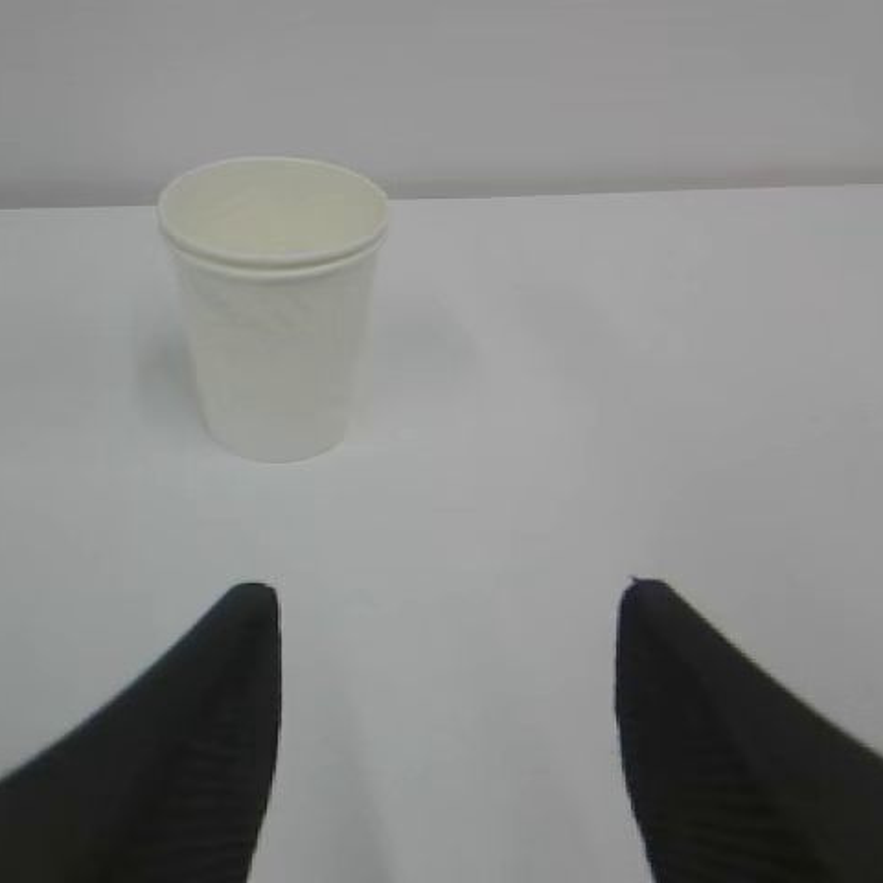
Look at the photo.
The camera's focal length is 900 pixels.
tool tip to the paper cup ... 16.6 cm
